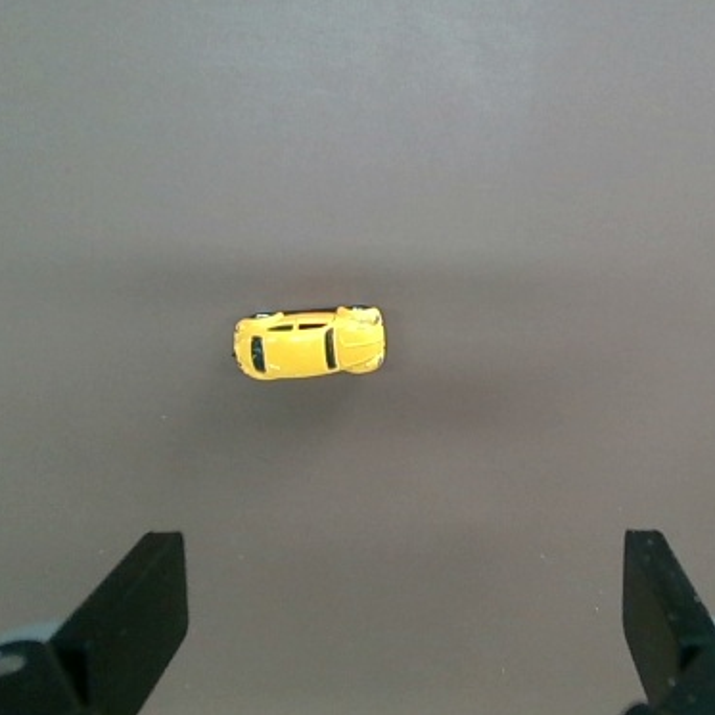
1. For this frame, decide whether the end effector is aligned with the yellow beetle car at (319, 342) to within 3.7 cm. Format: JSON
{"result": false}
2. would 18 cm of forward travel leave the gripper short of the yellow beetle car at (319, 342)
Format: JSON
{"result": true}
